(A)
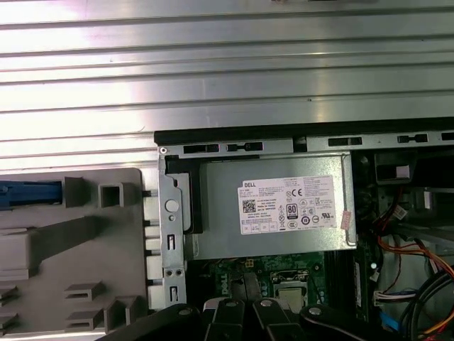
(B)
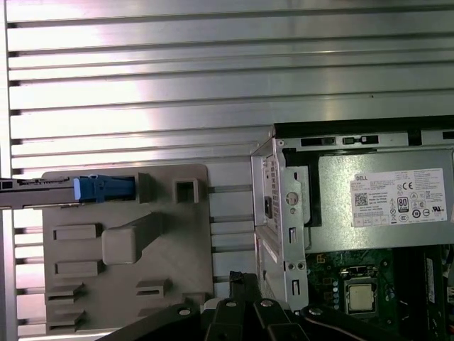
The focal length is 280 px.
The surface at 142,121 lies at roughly 14.9 inches from the camera.
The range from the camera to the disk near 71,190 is 8.6 inches.
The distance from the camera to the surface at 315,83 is 15.2 inches.
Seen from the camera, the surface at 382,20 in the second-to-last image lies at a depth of 15.5 inches.
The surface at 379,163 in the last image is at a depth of 8.8 inches.
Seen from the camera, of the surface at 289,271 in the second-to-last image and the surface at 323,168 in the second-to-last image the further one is the surface at 289,271 in the second-to-last image.
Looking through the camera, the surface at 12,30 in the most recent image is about 14.9 inches away.
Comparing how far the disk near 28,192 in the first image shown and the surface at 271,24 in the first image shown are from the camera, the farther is the surface at 271,24 in the first image shown.
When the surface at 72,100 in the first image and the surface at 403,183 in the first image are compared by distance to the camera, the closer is the surface at 403,183 in the first image.
